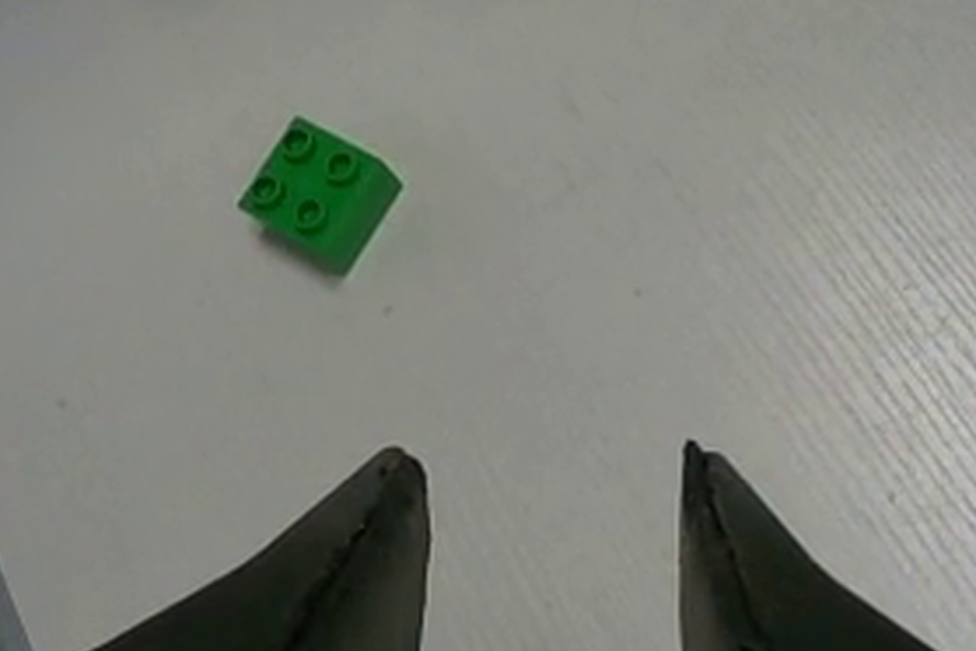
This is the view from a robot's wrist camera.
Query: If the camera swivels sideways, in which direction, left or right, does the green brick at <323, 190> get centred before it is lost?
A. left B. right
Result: A
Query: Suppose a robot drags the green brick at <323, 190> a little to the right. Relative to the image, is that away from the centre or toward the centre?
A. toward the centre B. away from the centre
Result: A
